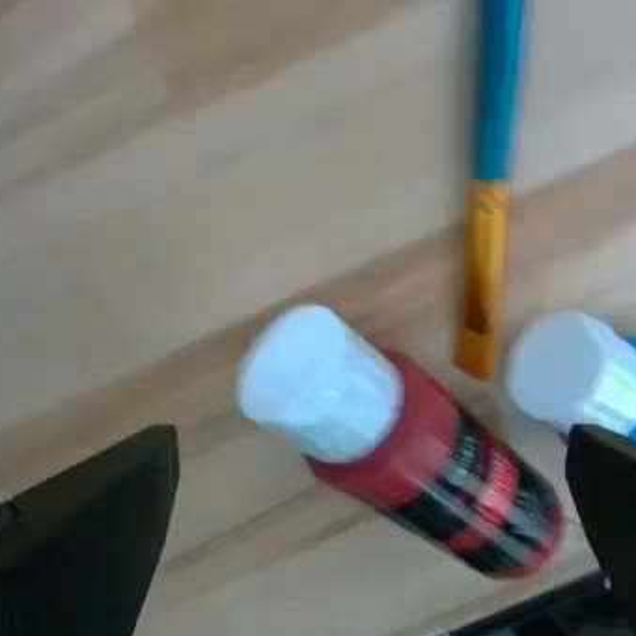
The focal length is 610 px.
If you read the photo like a line of English text, does the blue bottle @ (590, 375) come after or before the middle?
After

Suppose wrapping paper unrolled sideways across the frame reached the blue bottle @ (590, 375) first and the red paint bottle @ (396, 446) second. Which edge, left or right, did it start at?
Right

